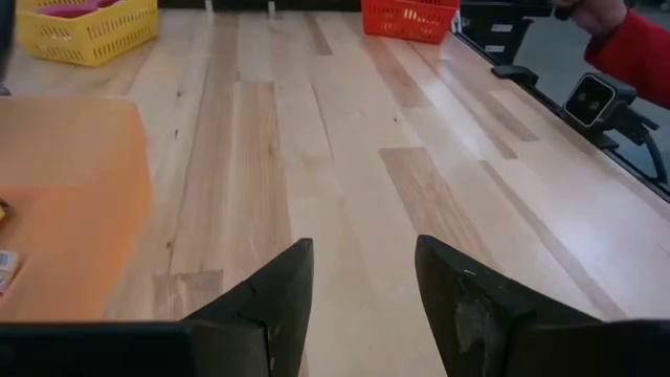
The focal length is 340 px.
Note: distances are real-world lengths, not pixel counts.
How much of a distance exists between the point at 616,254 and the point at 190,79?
45.0 cm

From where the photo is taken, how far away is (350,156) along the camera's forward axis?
311 mm

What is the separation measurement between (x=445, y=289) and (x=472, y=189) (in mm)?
227

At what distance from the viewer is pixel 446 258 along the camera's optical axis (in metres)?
0.09

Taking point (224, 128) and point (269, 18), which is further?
point (269, 18)

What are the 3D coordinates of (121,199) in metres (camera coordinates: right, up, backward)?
(-0.125, -0.005, -0.196)

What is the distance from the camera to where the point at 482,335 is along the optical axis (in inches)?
2.67

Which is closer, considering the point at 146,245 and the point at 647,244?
the point at 146,245

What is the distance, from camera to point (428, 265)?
93mm

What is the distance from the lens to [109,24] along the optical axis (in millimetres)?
402

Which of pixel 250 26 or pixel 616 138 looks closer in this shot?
pixel 616 138

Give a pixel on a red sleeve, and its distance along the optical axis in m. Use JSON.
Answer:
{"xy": [633, 52], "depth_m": 0.374}

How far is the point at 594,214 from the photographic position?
0.911 feet

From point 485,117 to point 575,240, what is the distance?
17.7 cm

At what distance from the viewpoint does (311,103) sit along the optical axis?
379 millimetres

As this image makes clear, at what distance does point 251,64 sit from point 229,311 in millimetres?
438

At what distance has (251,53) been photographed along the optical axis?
1.547 ft

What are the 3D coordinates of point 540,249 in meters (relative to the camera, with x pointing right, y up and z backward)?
(0.148, -0.042, -0.245)
